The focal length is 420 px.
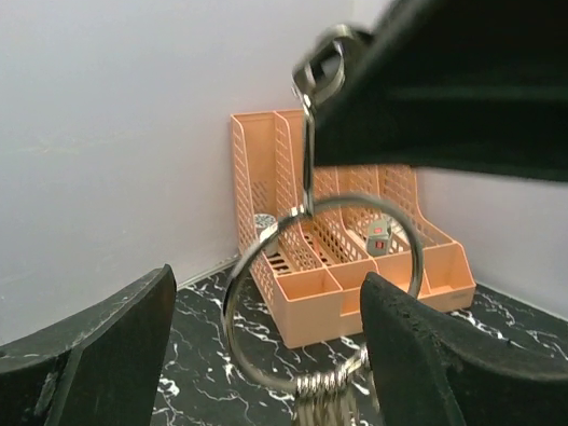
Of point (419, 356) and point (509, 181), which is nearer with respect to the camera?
point (419, 356)

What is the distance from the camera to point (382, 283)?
0.422 ft

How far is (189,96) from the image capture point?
2.308 feet

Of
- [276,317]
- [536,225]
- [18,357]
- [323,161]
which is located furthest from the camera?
[536,225]

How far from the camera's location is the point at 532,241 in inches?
28.29

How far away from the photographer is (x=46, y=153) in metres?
0.575

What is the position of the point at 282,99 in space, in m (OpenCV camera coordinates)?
(-0.003, -0.222, 0.839)

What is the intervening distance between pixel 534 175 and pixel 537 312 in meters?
0.702

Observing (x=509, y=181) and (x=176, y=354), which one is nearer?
(x=176, y=354)

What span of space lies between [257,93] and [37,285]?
1.615ft

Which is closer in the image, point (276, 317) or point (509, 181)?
point (276, 317)

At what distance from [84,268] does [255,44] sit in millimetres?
479

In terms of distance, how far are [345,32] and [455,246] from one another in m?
0.660

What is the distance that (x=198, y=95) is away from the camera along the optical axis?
0.714 meters

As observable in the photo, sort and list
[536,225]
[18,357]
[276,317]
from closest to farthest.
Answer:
1. [18,357]
2. [276,317]
3. [536,225]

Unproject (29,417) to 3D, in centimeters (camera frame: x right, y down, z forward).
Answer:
(-3.8, 3.0, 6.0)

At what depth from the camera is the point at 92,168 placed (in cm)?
62.3

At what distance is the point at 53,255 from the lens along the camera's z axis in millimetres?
612

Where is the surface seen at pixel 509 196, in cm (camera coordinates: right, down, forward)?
(38.3, -2.7, 72.8)

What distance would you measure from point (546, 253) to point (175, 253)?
2.093ft

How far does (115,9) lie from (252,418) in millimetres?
578

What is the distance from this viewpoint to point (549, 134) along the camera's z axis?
10.9 centimetres

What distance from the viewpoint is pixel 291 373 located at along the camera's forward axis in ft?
1.884
